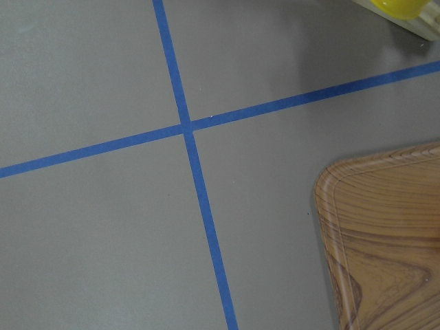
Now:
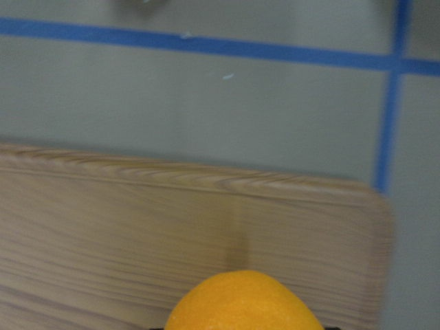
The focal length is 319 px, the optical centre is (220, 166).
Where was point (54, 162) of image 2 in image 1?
[412, 155]
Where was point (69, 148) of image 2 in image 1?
[406, 146]
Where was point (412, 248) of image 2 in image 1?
out of view
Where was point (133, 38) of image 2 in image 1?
[421, 69]
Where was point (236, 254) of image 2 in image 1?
out of view
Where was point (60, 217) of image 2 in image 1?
[428, 185]
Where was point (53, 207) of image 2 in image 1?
[422, 181]
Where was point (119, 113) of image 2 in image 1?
[428, 115]
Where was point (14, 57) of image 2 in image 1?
[356, 105]
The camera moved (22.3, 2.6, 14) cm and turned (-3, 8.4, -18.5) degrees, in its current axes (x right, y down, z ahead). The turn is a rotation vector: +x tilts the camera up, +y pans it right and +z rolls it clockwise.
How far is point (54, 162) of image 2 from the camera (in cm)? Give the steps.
In image 1: (412, 155)
Lens distortion: small
Corrected for the turn = (412, 155) rotated by (3, -8.4, 18.5) degrees = (350, 190)
Parallax in x = 350 - 54 = 296 px
Pixels from centre = 350 - 220 = 130 px
Depth = (focal length * move right - pixels from centre * move ahead) / parallax = (319 * 22.3 - 130 * 14) / 296 = (7113.7 - 1820) / 296 = 5293.7 / 296 = 17.9 cm
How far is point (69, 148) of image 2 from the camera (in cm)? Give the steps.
In image 1: (406, 146)
Lens distortion: small
Corrected for the turn = (406, 146) rotated by (3, -8.4, 18.5) degrees = (348, 180)
Parallax in x = 348 - 69 = 279 px
Pixels from centre = 348 - 220 = 128 px
Depth = (focal length * move right - pixels from centre * move ahead) / parallax = (319 * 22.3 - 128 * 14) / 279 = (7113.7 - 1792) / 279 = 5321.7 / 279 = 19.1 cm
